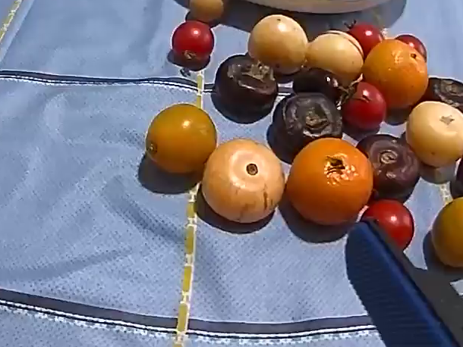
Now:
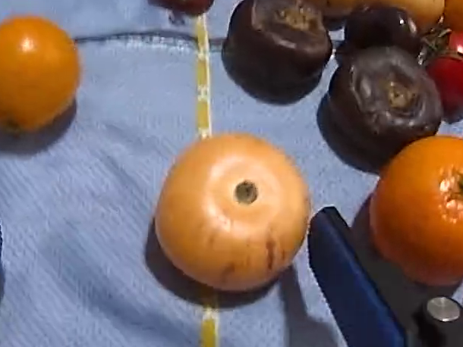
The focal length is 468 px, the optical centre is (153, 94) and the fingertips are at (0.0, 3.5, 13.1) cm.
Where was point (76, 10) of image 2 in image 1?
[123, 63]
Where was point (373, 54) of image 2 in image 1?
[305, 96]
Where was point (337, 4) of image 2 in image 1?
[284, 65]
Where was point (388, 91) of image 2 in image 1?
[307, 116]
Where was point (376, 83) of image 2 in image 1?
[300, 111]
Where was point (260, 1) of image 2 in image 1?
[235, 62]
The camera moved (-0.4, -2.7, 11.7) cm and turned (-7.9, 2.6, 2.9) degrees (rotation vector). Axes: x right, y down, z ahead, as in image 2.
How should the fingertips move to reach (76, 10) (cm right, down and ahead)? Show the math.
Same point in image 1: (123, 63)
Lens distortion: too large to triangulate
Depth by eye ≈ 20.2 cm
Right of the camera = (x - centre x) * depth / focal length = (76 - 153) * 20.2 / 468 = -3.3 cm
Down from the camera = (y - centre y) * depth / focal length = (10 - 94) * 20.2 / 468 = -3.6 cm
From the fingertips = (right, down, depth) - fingertips = (-3.3, -3.6, 20.2) - (0.0, 3.5, 13.1) = (-3.3, -7.1, 7.1) cm
Would the fingertips close on that exact spot? no
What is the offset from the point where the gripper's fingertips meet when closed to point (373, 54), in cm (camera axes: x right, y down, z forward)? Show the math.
Same point in image 1: (305, 96)
Lens distortion: too large to triangulate
Depth by eye ≈ 15.5 cm
Right of the camera ≈ 7.9 cm
Down from the camera ≈ -1.4 cm
From the fingertips = (right, down, depth) - fingertips = (7.9, -1.4, 15.5) - (0.0, 3.5, 13.1) = (7.9, -4.9, 2.4) cm
Would the fingertips close on that exact spot? no
